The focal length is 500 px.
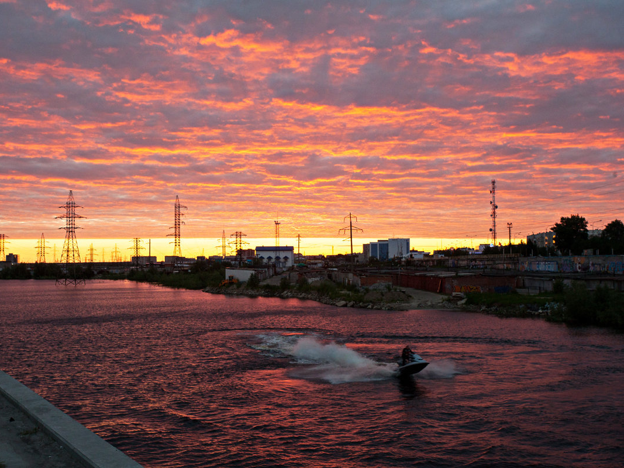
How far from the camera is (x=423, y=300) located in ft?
261

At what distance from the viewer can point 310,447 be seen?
19.9 m

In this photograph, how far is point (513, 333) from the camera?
47.7m

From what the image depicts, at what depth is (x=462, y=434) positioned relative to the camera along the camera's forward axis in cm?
2114

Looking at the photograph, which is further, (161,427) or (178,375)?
(178,375)

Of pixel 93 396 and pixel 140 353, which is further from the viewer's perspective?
pixel 140 353

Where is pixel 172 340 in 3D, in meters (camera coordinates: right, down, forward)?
(-13.63, 10.38, 48.06)

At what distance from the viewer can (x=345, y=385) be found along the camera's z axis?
2976 centimetres

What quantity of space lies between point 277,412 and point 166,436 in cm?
563

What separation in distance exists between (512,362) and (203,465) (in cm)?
2449

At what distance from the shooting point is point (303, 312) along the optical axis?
2960 inches

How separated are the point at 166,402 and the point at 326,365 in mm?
13054

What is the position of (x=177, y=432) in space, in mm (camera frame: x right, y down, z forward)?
(-5840, 8602, 21399)

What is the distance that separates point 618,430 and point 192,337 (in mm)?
37335

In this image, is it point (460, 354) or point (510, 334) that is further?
point (510, 334)

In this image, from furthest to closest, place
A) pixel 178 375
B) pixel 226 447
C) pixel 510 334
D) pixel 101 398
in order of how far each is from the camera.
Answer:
pixel 510 334
pixel 178 375
pixel 101 398
pixel 226 447

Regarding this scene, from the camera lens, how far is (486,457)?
18851 millimetres

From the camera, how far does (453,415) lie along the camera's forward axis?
23669 millimetres

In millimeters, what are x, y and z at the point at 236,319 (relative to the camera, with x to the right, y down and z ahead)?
(-9991, 11369, 65460)

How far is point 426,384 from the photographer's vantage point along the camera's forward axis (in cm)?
2947

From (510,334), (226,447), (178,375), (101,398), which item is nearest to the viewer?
(226,447)

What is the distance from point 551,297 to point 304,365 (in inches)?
1791

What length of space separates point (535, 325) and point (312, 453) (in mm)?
41816
